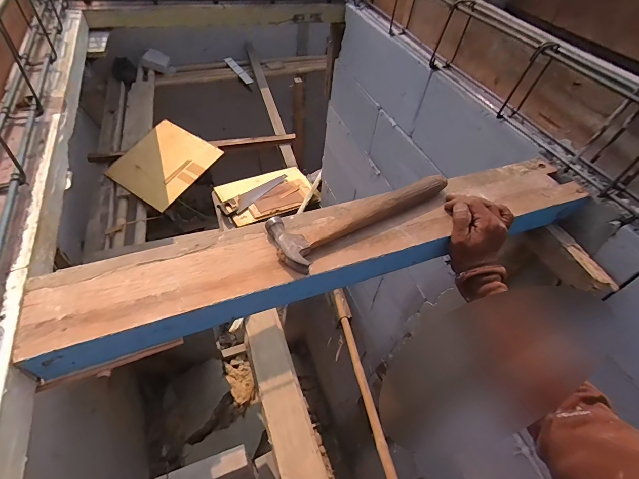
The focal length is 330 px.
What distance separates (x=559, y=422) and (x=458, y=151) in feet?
2.247

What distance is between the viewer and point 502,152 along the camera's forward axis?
0.735 m

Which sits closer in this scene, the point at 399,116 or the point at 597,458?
the point at 597,458

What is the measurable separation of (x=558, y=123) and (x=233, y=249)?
674mm

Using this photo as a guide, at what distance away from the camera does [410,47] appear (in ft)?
3.063

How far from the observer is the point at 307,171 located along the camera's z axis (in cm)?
227.8

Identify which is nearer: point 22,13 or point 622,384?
point 622,384

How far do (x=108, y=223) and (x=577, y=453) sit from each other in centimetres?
206.5

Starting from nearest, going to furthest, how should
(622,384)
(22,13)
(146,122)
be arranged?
(622,384), (22,13), (146,122)

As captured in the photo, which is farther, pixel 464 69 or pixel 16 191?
pixel 464 69

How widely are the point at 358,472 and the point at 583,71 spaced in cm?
249.0

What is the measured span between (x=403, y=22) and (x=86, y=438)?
7.040 feet

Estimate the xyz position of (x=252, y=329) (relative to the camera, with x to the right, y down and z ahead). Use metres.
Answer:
(-0.288, 0.389, 1.423)

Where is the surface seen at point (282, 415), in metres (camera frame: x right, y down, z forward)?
(-0.138, 0.662, 1.239)

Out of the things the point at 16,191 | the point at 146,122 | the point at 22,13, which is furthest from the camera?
the point at 146,122

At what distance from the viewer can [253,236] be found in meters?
0.456

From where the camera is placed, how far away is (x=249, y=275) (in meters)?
0.409

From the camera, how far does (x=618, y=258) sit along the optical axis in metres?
0.550

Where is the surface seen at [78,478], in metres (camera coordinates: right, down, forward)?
(-1.006, 0.996, 1.372)

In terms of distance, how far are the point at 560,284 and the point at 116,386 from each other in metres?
2.346

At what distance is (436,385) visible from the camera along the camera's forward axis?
129.4cm

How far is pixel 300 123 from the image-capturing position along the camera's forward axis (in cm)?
217.9

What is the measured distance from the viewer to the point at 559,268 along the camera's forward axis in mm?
576
